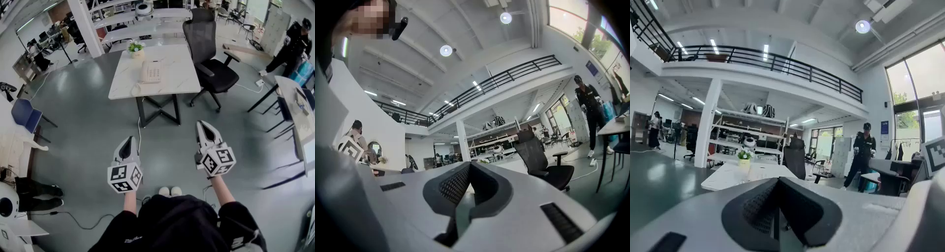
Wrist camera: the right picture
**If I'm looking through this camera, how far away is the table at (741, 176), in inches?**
It's 25.8 inches away.

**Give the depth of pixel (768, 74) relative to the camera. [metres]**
The camera is 2.364 metres from pixel (768, 74).

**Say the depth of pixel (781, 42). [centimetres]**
Estimated at 423.1 centimetres.

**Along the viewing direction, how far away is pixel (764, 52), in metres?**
Maybe 2.634 metres.

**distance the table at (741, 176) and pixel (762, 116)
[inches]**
About 73.9 inches, straight-line.

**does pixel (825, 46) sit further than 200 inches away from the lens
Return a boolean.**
false

